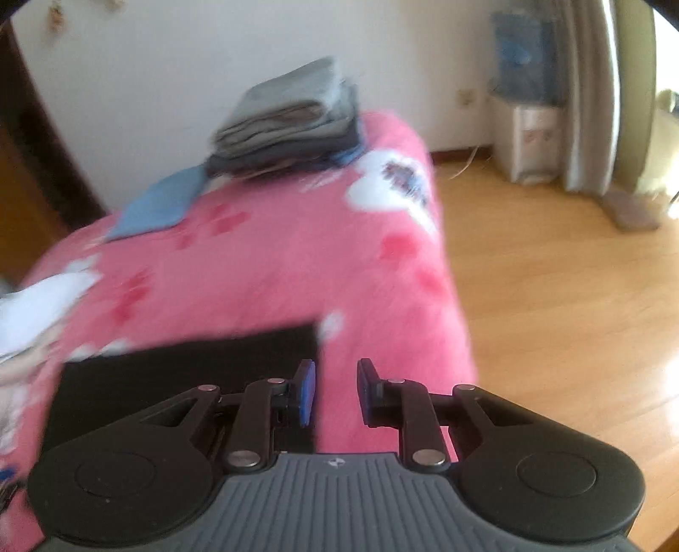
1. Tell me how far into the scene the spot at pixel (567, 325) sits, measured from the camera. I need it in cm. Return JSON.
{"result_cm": 69.8}
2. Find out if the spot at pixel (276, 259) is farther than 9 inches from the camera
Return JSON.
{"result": true}
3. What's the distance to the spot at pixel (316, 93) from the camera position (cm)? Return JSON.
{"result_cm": 41.3}
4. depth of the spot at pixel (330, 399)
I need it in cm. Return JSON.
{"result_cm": 24.8}
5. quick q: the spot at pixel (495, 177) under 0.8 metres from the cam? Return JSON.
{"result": false}
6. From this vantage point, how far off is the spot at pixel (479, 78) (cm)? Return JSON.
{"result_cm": 104.5}
